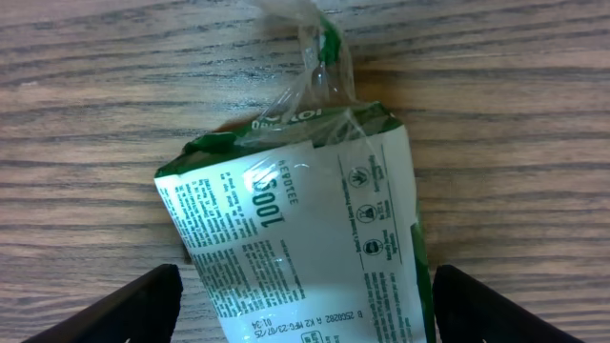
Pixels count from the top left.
### Farther one, the surface at <415, 23> or the surface at <203, 311>?
The surface at <203, 311>

### Distance from the surface at <405, 207> to the surface at <323, 257>?
2.2 centimeters

### Please tell me the depth of the surface at <87, 49> as seen from the camera.
8.3 centimeters

### What's the depth to the surface at <323, 257>?
7.2 centimeters

### Give the depth of the surface at <54, 218> relative to the camera.
10.0 centimeters

### Please report the distance between the lens and the surface at <405, 207>.
6.8 centimeters

### Let me know the depth of the surface at <579, 282>.
10.6 centimeters

### Compute the norm of the vector from the surface at <579, 282> to the surface at <203, 311>.
13.2 centimeters

